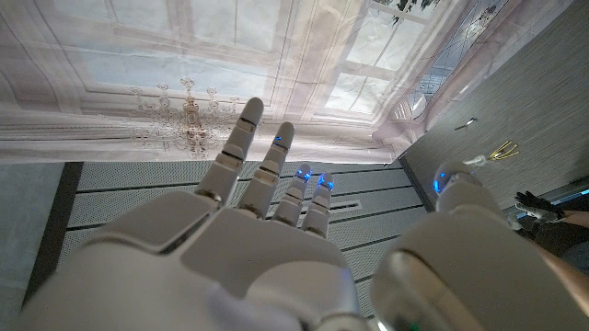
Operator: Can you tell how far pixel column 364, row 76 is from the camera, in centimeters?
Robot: 55.8 cm.
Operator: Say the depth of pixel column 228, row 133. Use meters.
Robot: 0.594 m.
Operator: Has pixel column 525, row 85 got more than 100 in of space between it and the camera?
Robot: No.
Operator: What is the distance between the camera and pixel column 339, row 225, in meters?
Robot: 1.584 m.
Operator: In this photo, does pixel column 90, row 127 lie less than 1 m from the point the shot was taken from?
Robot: Yes.
